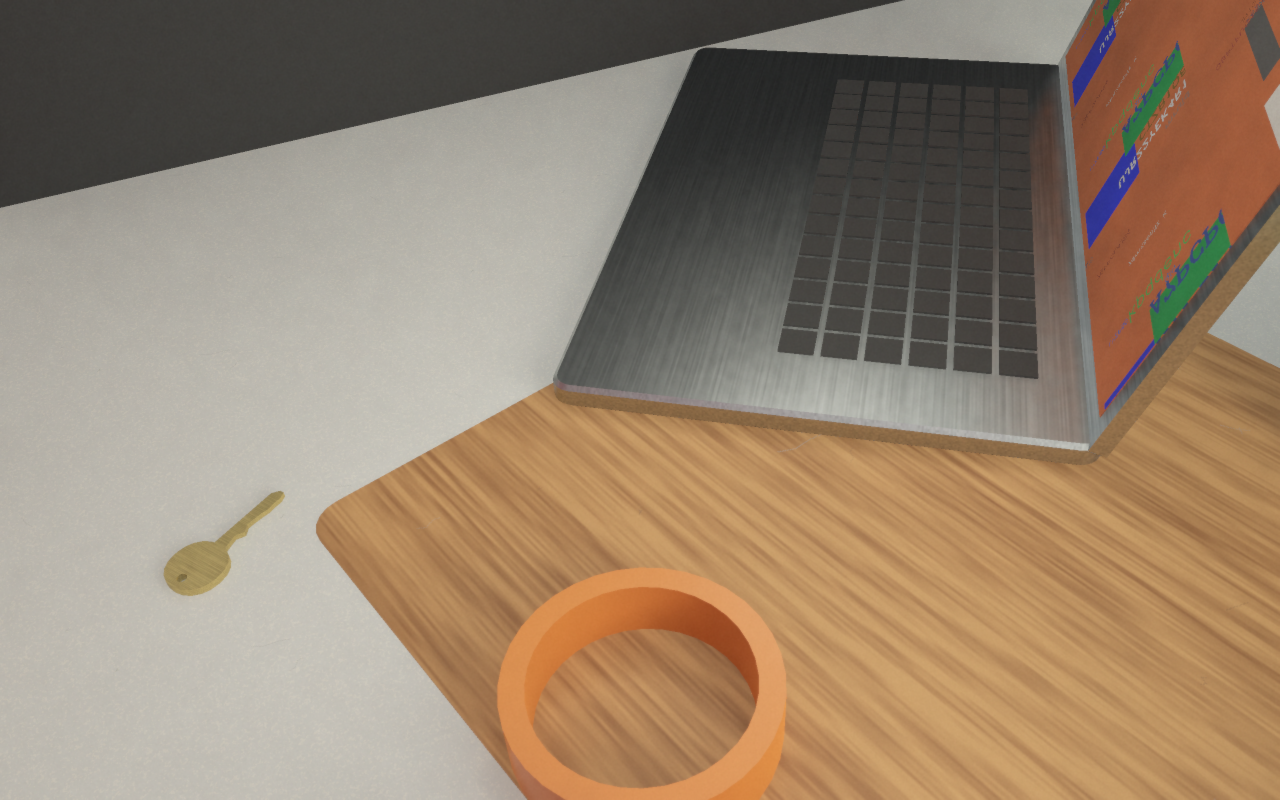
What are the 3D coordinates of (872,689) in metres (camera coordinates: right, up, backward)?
(0.079, -0.099, -0.387)

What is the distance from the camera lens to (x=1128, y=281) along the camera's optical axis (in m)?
0.47

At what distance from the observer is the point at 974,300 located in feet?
1.71

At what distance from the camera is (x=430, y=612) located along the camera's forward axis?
0.42 m

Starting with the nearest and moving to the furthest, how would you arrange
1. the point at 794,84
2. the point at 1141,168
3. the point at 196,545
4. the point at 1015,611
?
the point at 1015,611 → the point at 196,545 → the point at 1141,168 → the point at 794,84

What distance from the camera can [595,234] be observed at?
60.4 cm

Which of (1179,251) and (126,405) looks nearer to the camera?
(1179,251)

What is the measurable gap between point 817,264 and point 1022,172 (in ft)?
0.46

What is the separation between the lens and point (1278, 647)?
390 millimetres

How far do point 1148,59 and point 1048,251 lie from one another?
0.324ft

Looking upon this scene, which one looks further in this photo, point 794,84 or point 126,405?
point 794,84

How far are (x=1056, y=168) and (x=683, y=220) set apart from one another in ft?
0.67

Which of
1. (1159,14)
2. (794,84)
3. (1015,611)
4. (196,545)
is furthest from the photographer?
(794,84)

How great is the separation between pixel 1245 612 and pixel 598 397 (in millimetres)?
261

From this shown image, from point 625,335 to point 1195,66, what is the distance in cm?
26.7

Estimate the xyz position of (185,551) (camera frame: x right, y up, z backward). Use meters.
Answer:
(-0.179, -0.060, -0.447)

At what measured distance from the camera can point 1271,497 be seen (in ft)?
1.45

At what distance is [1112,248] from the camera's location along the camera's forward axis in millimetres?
498

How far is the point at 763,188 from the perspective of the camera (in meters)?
0.61

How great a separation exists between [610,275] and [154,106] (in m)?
0.30

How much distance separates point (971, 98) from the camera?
2.181ft

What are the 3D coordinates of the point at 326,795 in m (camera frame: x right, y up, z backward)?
(-0.102, -0.129, -0.369)
